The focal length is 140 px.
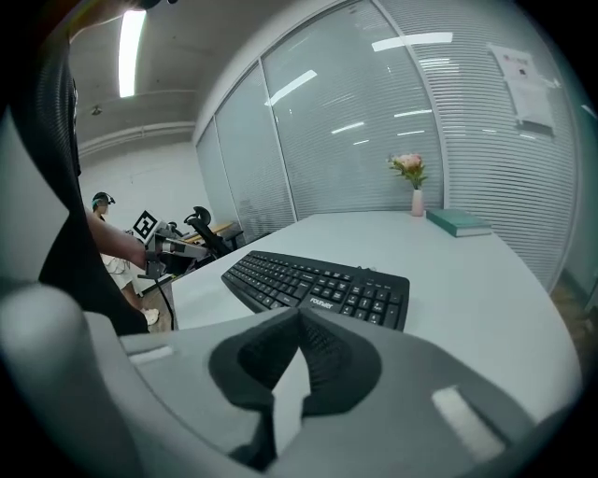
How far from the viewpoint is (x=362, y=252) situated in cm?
40.0

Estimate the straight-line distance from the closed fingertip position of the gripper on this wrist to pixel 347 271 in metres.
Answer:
0.168

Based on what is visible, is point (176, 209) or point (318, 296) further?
point (176, 209)

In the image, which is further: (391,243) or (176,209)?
(176,209)

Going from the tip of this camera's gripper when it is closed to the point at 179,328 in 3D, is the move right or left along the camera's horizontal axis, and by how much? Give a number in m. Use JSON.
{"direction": "left", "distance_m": 0.256}

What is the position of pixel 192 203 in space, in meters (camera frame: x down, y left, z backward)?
(-0.673, 2.104, -2.335)

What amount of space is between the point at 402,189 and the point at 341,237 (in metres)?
0.526

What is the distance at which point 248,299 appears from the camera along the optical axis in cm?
26.9

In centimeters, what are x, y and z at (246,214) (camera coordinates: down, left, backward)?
(-30.6, 70.6, -178.5)

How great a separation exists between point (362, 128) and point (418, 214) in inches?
23.08

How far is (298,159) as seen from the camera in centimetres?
103.3

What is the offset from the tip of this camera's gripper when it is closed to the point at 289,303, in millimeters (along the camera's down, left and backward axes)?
(58, 11, -117)

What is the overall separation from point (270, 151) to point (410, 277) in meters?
1.359

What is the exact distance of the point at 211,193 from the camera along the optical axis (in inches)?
91.07

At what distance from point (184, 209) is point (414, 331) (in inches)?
127.67

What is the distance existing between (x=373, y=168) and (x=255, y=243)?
803 mm

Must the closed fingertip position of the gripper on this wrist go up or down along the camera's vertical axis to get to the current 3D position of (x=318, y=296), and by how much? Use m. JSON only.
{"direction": "down", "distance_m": 0.043}

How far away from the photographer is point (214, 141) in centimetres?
168.9

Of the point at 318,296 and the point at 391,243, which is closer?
the point at 318,296

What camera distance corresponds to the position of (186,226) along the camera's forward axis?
2.283 metres

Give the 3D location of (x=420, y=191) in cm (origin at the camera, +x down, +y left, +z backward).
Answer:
(-21.4, -56.6, -52.6)

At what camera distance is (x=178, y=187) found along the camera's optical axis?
7.043ft

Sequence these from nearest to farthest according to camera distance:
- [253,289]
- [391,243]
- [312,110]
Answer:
1. [253,289]
2. [391,243]
3. [312,110]

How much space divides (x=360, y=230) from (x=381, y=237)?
0.396 ft

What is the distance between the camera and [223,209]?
2193 millimetres

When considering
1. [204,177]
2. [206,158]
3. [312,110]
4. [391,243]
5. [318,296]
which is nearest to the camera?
[318,296]

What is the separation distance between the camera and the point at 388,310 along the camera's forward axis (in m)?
0.156
